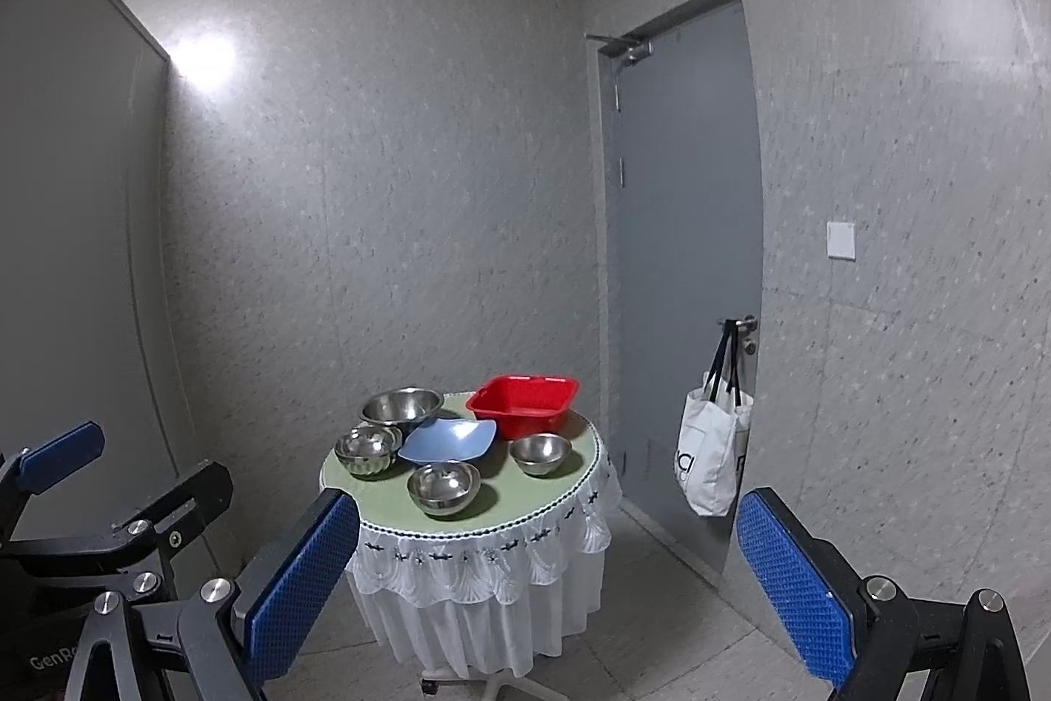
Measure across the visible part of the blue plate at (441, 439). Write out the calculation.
Real size ≈ 18.3 cm
Edges: (403, 443), (494, 436)
Size in pixels = √((494 - 403)² + (443 - 436)²) = 91 px
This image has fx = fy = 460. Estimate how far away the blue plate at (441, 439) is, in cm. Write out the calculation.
Depth = focal length × real size / size in pixels = 460 × 18.3 / 91 = 92.5 cm
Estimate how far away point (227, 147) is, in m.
1.26
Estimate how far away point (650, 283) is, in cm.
180.4
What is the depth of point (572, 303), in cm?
202.9
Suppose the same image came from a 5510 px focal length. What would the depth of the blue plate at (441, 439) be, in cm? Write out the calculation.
Depth = focal length × real size / size in pixels = 5510 × 18.3 / 91 = 1108.1 cm
